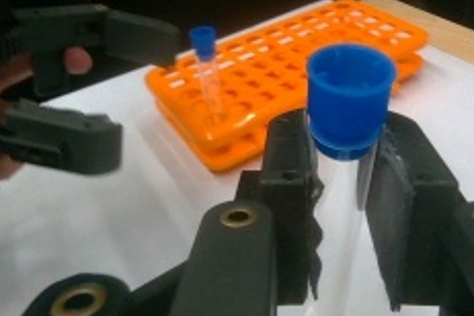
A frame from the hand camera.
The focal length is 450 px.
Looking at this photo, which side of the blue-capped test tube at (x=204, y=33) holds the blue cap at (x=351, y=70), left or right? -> right
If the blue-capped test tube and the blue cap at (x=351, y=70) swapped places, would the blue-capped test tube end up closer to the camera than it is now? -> yes
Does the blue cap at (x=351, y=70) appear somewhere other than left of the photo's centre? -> yes
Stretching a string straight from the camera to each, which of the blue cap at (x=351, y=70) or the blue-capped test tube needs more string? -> the blue-capped test tube
